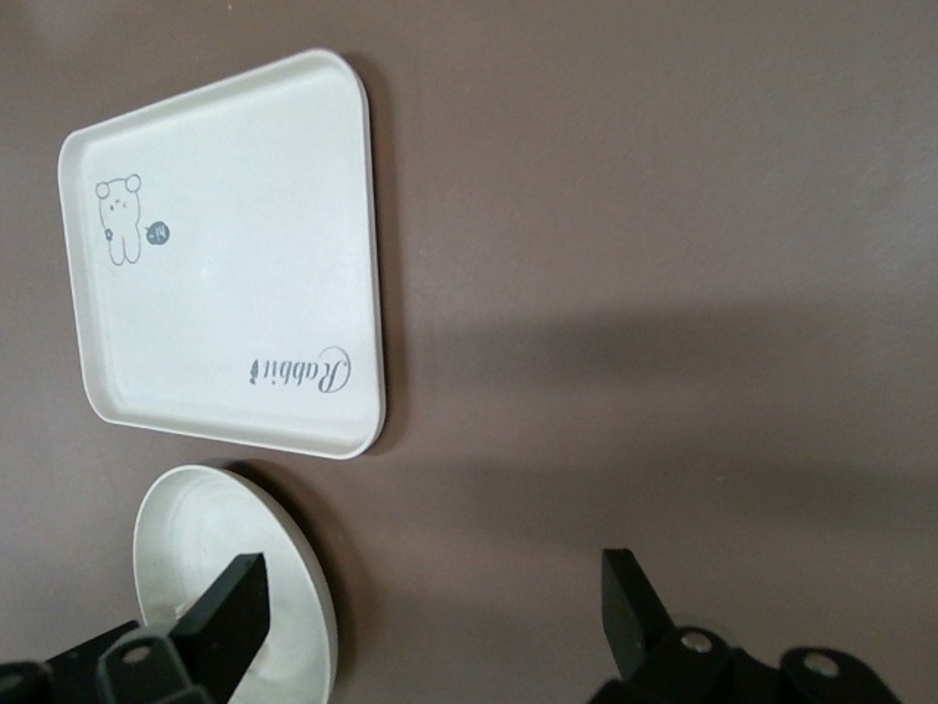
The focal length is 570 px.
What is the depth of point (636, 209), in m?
0.234
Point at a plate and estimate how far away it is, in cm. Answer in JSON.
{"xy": [202, 517], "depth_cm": 41.0}
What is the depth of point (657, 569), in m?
0.249
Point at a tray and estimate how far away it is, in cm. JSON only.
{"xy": [220, 211], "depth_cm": 36.1}
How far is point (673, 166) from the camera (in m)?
0.225
